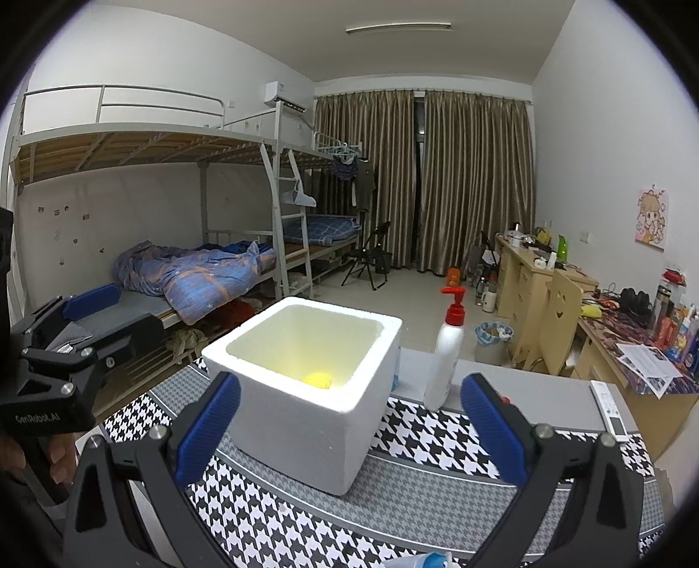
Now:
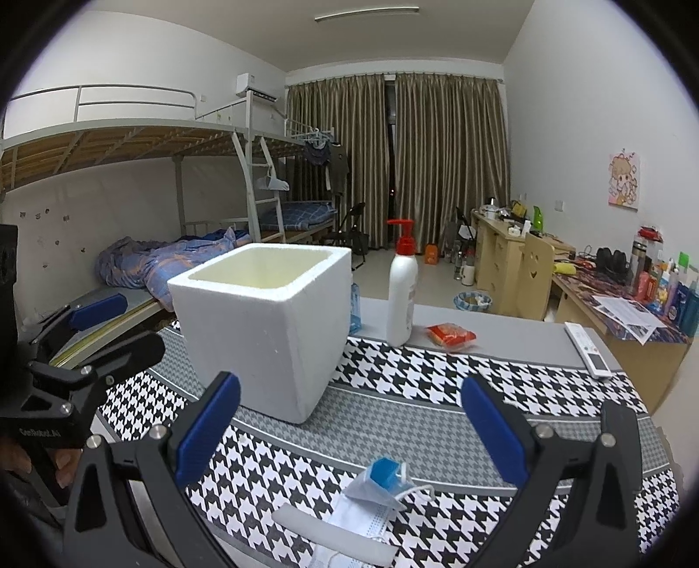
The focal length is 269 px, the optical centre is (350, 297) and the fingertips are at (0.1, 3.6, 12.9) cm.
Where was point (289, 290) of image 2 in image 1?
[350, 394]
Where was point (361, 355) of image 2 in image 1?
[399, 418]
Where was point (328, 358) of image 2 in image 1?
[372, 431]
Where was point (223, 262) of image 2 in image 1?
[263, 325]
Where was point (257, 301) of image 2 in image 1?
[316, 407]
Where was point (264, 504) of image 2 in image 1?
out of view
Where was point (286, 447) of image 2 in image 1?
[327, 518]
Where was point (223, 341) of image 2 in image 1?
[272, 429]
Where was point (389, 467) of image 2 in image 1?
[437, 559]
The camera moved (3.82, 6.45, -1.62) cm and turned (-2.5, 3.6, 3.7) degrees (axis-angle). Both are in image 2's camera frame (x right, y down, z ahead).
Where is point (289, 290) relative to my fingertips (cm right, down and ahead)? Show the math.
Same point in image 1: (350, 394)
Lens distortion: small
Corrected for the turn = (350, 394) rotated by (2.5, -3.6, -3.7) degrees = (339, 381)
Shift in y = 381 - 290 = 91 px
Pixels from centre = 381 - 297 = 84 px
Depth = (focal length * move down - pixels from centre * move ahead) / shift = (269 * 6.45 - 84 * (-1.62)) / 91 = (1735.05 - (-136.08)) / 91 = 1871.13 / 91 = 20.6 cm
Right of the camera = (x - centre x) * depth / focal length = (289 - 350) * 20.6 / 269 = -4.7 cm
Down from the camera = (y - centre y) * depth / focal length = (290 - 297) * 20.6 / 269 = -0.5 cm
Offset = (right, down, depth) - fingertips = (-4.7, -0.5, 20.6) - (0.1, 3.6, 12.9) = (-4.8, -4.1, 7.7) cm
Between the fingers? no
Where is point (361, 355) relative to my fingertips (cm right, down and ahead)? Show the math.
Same point in image 1: (399, 418)
Lens distortion: too large to triangulate
Depth by eye: about 34.7 cm
Right of the camera = (x - centre x) * depth / focal length = (361 - 350) * 34.7 / 269 = 1.4 cm
Down from the camera = (y - centre y) * depth / focal length = (355 - 297) * 34.7 / 269 = 7.5 cm
Offset = (right, down, depth) - fingertips = (1.4, 7.5, 34.7) - (0.1, 3.6, 12.9) = (1.3, 3.9, 21.8) cm
Between the fingers? no
